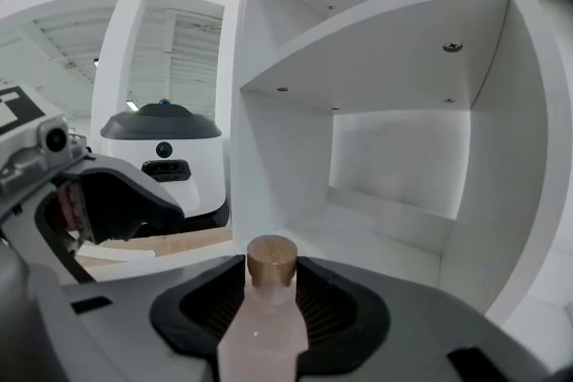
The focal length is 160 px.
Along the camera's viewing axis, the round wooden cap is 3.4 inches out.
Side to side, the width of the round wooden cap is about 1.2 inches.
